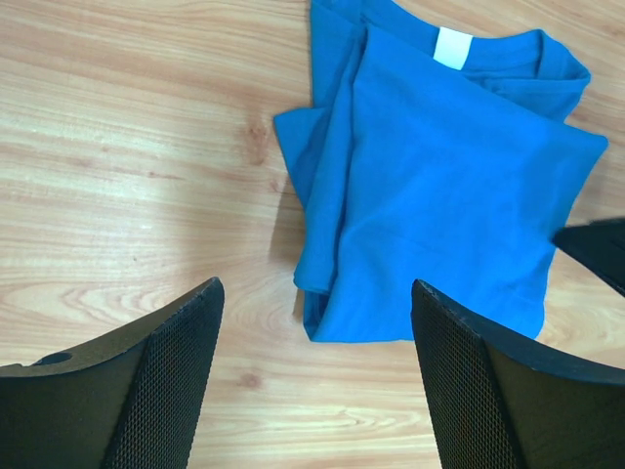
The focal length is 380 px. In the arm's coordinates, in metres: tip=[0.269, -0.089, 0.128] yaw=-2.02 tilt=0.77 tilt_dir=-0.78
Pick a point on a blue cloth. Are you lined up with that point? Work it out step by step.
Blue cloth: pixel (439, 175)
Spot straight below the gripper: (265, 242)
Gap right in the image ~ 0.121 m
Gap up in the image ~ 0.047 m
Image right, in the arm's axes = (cos(yaw), sin(yaw)) = (cos(-2.02), sin(-2.02)) = (-0.434, -0.901)
Image up, in the arm's axes = (-sin(yaw), cos(yaw)) = (0.901, -0.434)
Move = gap right * image right + gap up * image up = 0.121 * (-0.434, -0.901) + 0.047 * (0.901, -0.434) = (-0.010, -0.129) m
New position = tip + move = (0.269, -0.089) + (-0.010, -0.129) = (0.259, -0.218) m
Distance to move = sqrt((-0.010)**2 + (-0.129)**2) = 0.129 m
Lined up (within 0.02 m)? 0.129 >= 0.02, so no
